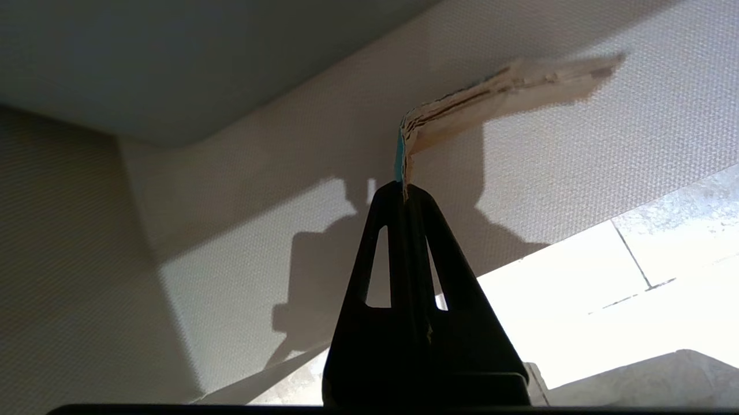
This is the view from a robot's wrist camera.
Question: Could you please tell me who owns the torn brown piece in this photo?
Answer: Sorry, the photo can't show that.

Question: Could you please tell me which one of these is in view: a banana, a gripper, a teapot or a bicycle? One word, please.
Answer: Gripper

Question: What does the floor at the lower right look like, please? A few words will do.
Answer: Pale, sunlit tiles with dark joints.

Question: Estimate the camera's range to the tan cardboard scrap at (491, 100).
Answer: Close to 15.8 cm.

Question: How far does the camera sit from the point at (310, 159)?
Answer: It's about 17.0 cm away.

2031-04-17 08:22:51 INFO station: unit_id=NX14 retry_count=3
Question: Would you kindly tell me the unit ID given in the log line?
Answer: The unit ID in the log line is NX14.

